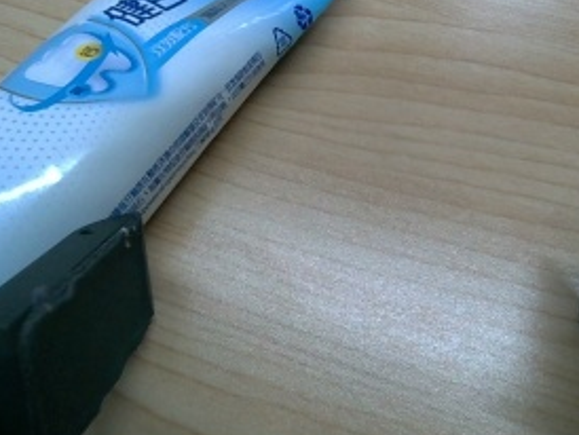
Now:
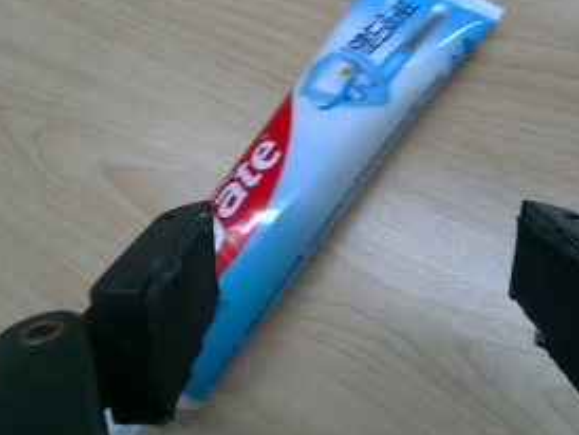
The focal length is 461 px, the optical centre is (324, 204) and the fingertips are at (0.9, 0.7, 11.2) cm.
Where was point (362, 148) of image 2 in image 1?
[104, 175]
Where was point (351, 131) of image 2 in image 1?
[75, 146]
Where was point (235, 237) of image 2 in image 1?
out of view
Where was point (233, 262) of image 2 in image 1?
out of view
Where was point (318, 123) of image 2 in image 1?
[12, 134]
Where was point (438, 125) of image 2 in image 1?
[265, 136]
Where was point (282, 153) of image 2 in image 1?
out of view
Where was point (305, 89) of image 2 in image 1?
[9, 81]
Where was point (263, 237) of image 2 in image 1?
out of view
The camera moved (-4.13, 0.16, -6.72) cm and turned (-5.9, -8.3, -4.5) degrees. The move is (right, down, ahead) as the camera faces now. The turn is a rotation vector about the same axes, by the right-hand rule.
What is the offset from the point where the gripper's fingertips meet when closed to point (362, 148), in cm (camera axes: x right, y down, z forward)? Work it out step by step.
In image 1: (104, 175)
Lens distortion: small
With the camera's turn undone = (104, 175) rotated by (5.9, 8.3, 4.5) degrees = (183, 116)
Parallax in x = 183 - 362 = -179 px
Pixels from centre = 183 - 324 = -141 px
Depth = (focal length * move right - pixels from centre * move ahead) / parallax = (461 * (-4.13) - (-141) * (-6.72)) / (-179) = (-1903.93 - 947.52) / (-179) = -2851.45 / (-179) = 15.9 cm
Right of the camera = (x - centre x) * depth / focal length = (362 - 324) * 15.9 / 461 = 1.3 cm
Down from the camera = (y - centre y) * depth / focal length = (148 - 204) * 15.9 / 461 = -1.9 cm
Offset = (right, down, depth) - fingertips = (1.3, -1.9, 15.9) - (0.9, 0.7, 11.2) = (0.4, -2.6, 4.7) cm
Between the fingers? no
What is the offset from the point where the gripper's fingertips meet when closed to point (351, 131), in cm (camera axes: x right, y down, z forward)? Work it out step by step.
In image 1: (75, 146)
Lens distortion: small
With the camera's turn undone = (75, 146) rotated by (5.9, 8.3, 4.5) degrees = (158, 86)
Parallax in x = 158 - 351 = -193 px
Pixels from centre = 158 - 324 = -166 px
Depth = (focal length * move right - pixels from centre * move ahead) / parallax = (461 * (-4.13) - (-166) * (-6.72)) / (-193) = (-1903.93 - 1115.52) / (-193) = -3019.45 / (-193) = 15.6 cm
Right of the camera = (x - centre x) * depth / focal length = (351 - 324) * 15.6 / 461 = 0.9 cm
Down from the camera = (y - centre y) * depth / focal length = (131 - 204) * 15.6 / 461 = -2.5 cm
Offset = (right, down, depth) - fingertips = (0.9, -2.5, 15.6) - (0.9, 0.7, 11.2) = (0.0, -3.2, 4.4) cm
Between the fingers? no
